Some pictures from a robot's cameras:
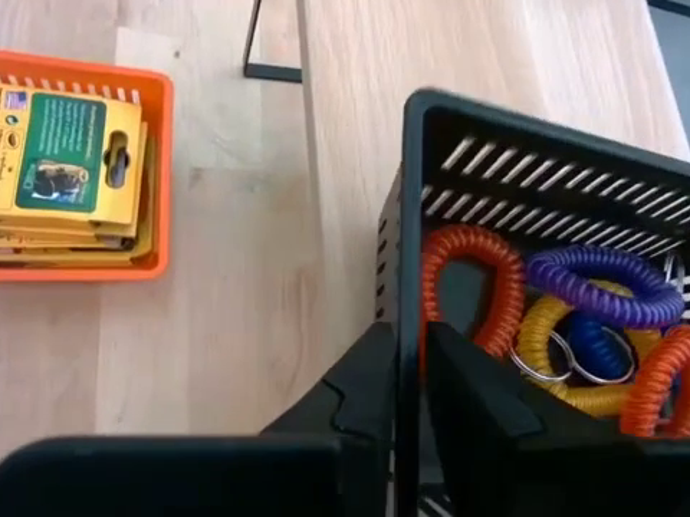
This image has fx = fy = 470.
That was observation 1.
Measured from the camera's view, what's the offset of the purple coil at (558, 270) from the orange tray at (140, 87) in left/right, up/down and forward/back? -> right: 7.4 inches, down: 3.8 inches and back: 3.0 inches
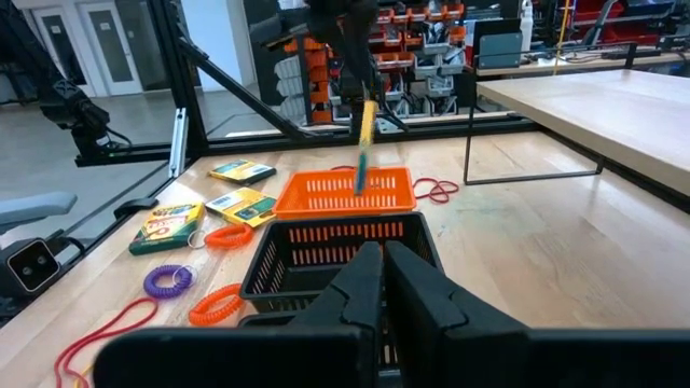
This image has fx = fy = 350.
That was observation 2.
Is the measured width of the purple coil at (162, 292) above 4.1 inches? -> nope
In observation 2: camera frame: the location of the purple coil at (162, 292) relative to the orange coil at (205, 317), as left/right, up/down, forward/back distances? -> left: 2.3 inches, up: 0.4 inches and forward: 1.6 inches
